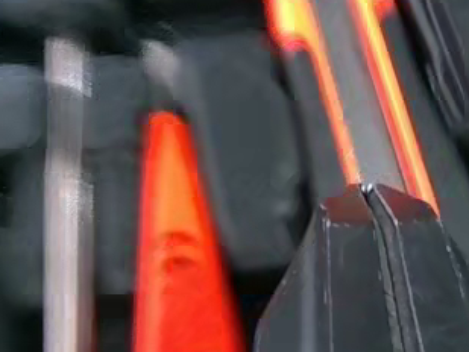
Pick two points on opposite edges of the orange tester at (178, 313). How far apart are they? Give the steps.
Physical span ≈ 1.8 cm
Endpoints: (132, 313), (237, 313)
Span in pixels = 237 − 132 = 105 px
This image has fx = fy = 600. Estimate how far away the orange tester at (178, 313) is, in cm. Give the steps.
Depth = focal length × physical span / span in pixels = 600 × 1.8 / 105 = 10.3 cm
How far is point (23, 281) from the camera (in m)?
0.109
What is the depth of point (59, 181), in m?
0.115
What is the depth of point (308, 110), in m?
0.123
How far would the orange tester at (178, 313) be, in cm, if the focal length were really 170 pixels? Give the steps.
Depth = focal length × physical span / span in pixels = 170 × 1.8 / 105 = 2.9 cm
